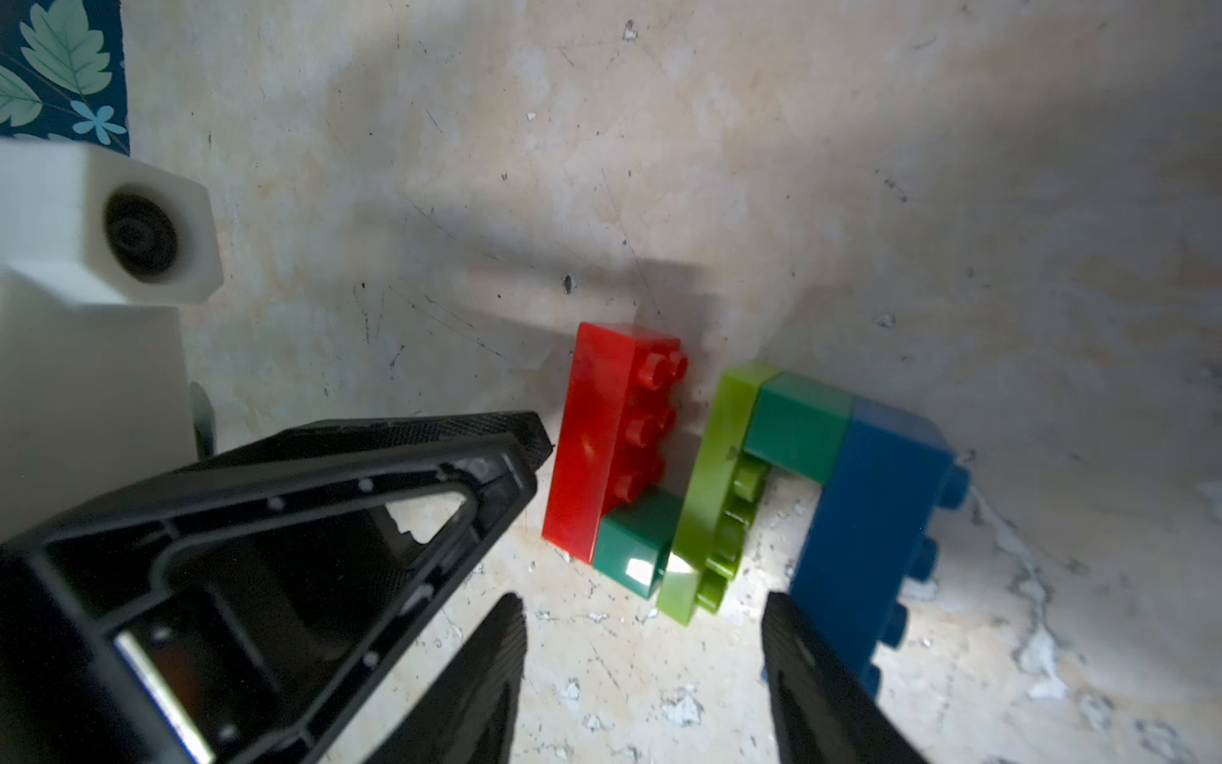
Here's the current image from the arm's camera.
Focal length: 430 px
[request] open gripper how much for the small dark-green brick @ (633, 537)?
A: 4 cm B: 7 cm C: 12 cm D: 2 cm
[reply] D: 2 cm
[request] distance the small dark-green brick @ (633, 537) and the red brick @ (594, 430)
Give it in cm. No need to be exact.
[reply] 3 cm.
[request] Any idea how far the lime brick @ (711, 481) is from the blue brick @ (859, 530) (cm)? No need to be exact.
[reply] 3 cm.
